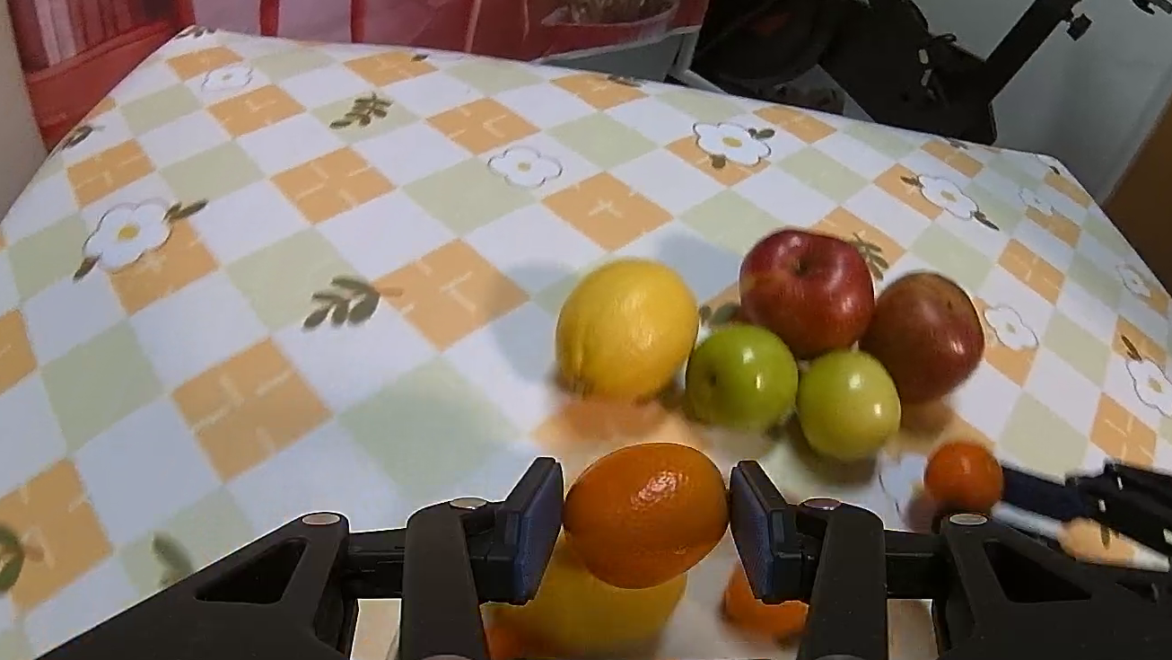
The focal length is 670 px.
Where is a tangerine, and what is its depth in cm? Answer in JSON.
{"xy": [643, 514], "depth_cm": 14.2}
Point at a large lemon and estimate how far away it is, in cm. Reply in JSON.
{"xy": [628, 327], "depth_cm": 25.6}
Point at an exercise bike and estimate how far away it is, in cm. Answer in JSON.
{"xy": [782, 14], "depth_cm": 130.8}
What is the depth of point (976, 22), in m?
1.25
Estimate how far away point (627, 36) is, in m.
1.20
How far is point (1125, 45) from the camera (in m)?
1.06
